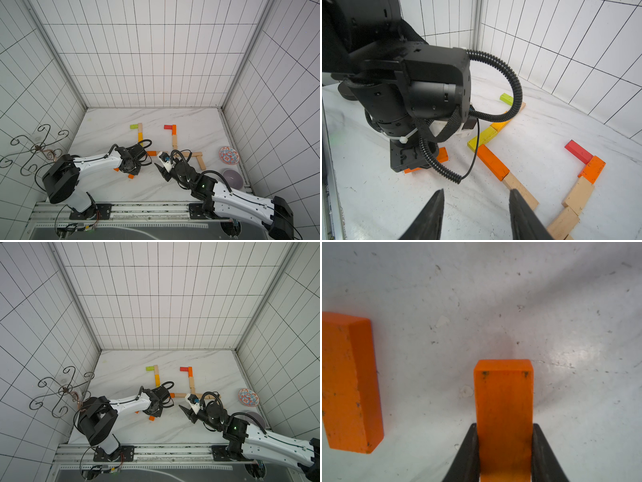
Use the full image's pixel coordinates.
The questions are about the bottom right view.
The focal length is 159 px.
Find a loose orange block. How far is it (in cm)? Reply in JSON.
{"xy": [342, 380], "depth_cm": 9.4}
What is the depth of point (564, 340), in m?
0.10
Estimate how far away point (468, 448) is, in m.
0.07
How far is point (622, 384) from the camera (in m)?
0.10
